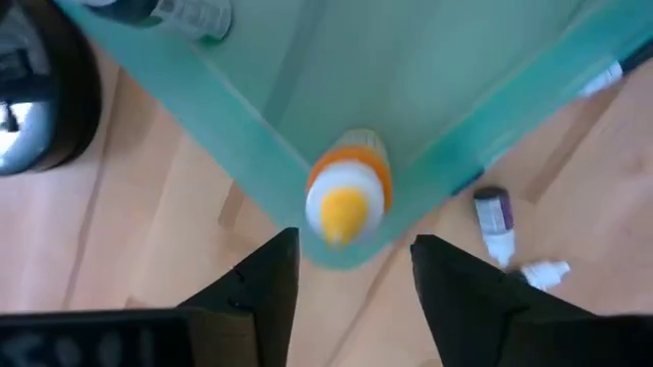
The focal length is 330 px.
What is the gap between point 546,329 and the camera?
0.169 feet

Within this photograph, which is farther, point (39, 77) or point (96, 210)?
point (96, 210)

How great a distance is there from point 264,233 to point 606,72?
0.701ft

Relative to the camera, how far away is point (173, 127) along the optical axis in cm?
21.8

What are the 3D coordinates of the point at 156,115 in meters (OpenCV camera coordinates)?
(-0.114, -0.047, 0.217)

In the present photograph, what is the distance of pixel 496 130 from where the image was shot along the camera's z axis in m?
0.190

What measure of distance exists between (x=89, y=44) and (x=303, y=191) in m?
0.167

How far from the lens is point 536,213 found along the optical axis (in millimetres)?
200

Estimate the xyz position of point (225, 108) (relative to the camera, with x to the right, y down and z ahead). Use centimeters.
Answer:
(-6.5, -5.0, 20.9)

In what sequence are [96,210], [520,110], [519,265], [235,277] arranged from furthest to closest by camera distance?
[96,210] → [519,265] → [520,110] → [235,277]

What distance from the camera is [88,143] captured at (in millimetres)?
227

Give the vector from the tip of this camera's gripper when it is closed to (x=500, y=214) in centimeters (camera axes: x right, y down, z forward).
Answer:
(8.6, -0.3, 7.5)

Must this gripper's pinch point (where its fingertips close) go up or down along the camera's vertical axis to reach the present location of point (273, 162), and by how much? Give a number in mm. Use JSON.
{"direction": "up", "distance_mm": 35}

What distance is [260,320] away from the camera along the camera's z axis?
6.2cm

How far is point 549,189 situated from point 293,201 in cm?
15.7

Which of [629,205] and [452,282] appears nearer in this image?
[452,282]

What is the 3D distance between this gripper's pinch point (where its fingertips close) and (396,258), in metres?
0.120

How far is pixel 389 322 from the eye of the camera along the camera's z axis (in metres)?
0.235

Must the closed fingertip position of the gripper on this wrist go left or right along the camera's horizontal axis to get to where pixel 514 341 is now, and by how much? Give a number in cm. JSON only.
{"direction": "right", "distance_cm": 2.3}

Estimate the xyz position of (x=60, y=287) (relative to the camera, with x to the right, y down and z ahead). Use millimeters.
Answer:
(-222, 84, 270)

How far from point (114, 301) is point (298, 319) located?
153 millimetres

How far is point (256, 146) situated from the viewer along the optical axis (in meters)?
0.213

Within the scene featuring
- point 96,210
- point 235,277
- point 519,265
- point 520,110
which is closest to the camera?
point 235,277

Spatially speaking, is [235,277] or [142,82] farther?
[142,82]

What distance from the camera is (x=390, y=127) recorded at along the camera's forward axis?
0.651 ft

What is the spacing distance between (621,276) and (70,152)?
14.44 inches

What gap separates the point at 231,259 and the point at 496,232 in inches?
6.96
